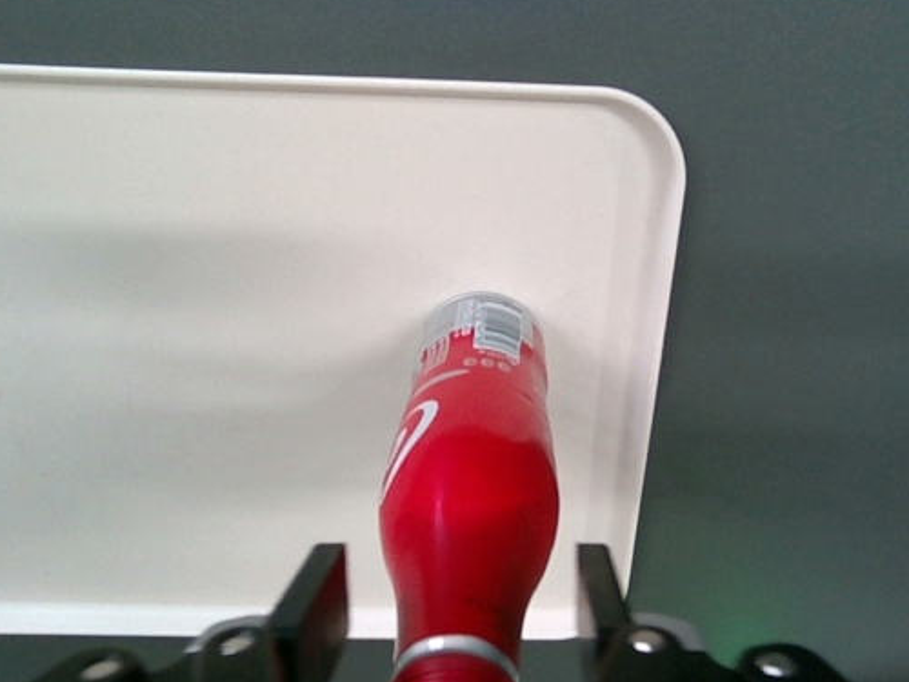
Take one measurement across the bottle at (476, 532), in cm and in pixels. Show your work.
Physical size ~ 4.0 cm
Opposite edges: (382, 532), (553, 533)
Size in the image = sqrt((553 - 382)**2 + (533 - 532)**2) = 171 px
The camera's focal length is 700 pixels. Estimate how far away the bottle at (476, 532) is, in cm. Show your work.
Distance = focal length * physical size / size in the image = 700 * 4.0 / 171 = 16.4 cm
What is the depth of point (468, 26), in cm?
24.6
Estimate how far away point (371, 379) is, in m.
0.301
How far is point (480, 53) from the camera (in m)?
0.250
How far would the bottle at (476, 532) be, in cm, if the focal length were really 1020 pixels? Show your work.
Distance = focal length * physical size / size in the image = 1020 * 4.0 / 171 = 23.9 cm
